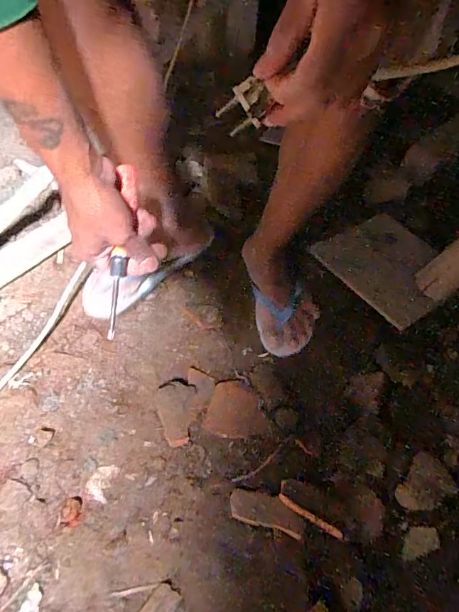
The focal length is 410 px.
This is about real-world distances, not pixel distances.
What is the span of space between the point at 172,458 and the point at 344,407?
0.270 meters

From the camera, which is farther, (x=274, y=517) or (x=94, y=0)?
(x=274, y=517)

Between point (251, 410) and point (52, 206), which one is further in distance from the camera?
point (52, 206)

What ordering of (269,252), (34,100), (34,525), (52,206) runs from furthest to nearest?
(52,206)
(269,252)
(34,525)
(34,100)

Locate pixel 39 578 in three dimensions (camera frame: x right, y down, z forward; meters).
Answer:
(-0.230, 0.331, 0.502)

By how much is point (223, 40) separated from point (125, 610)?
74.4cm

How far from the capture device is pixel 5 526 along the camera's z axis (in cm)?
52.4

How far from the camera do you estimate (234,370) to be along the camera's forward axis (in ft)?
2.168

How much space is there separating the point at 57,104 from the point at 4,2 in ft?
0.225

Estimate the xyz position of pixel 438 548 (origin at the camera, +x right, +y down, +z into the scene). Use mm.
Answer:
(256, 297, 508)

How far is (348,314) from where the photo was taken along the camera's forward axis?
2.365 ft

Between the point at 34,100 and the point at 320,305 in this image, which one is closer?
the point at 34,100

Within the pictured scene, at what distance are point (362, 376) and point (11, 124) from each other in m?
0.925

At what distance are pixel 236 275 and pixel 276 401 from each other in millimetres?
251

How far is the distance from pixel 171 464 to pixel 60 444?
16.1 cm

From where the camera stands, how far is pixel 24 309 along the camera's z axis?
713 mm

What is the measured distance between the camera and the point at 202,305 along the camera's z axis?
73.6 centimetres

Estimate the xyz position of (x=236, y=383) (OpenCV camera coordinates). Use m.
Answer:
(0.011, 0.122, 0.648)

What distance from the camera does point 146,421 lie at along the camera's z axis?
0.601 metres

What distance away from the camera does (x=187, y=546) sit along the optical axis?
0.524 m

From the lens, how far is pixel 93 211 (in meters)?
0.373

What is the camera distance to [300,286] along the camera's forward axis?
717mm

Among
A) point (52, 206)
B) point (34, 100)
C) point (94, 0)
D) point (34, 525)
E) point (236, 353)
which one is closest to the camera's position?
point (34, 100)
